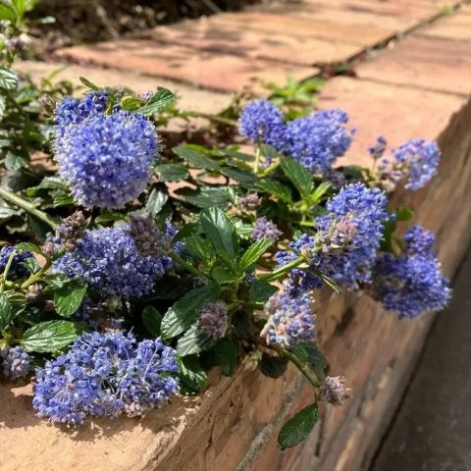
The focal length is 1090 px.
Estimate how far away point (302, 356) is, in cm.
44.7
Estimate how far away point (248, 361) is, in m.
0.449
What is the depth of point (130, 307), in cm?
45.5
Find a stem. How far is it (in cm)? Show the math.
Position in the image: (283, 270)
Edges: (264, 280), (304, 259)
Size in pixels = √((304 − 264)² + (280 − 259)²) = 45 px
Physical size ≈ 1.9 cm
Depth = focal length × physical size / size in pixels = 1090 × 1.9 / 45 = 46.0 cm
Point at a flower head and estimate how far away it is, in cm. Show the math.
Position in the image: (105, 379)
Edges: (34, 393), (176, 363)
Size in pixels = √((176 − 34)² + (393 − 363)²) = 145 px
Physical size ≈ 5.4 cm
Depth = focal length × physical size / size in pixels = 1090 × 5.4 / 145 = 40.6 cm
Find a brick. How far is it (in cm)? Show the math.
Position in the image: (184, 63)
Edges: (61, 49), (314, 75)
Size in pixels = √((314 − 61)² + (75 − 49)²) = 254 px
Physical size ≈ 19.0 cm
Depth = focal length × physical size / size in pixels = 1090 × 19.0 / 254 = 81.5 cm
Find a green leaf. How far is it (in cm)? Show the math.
Position in the image: (50, 336)
Edges: (20, 343), (82, 329)
Size in pixels = √((82 − 20)² + (343 − 329)²) = 64 px
Physical size ≈ 2.5 cm
Depth = focal length × physical size / size in pixels = 1090 × 2.5 / 64 = 42.6 cm
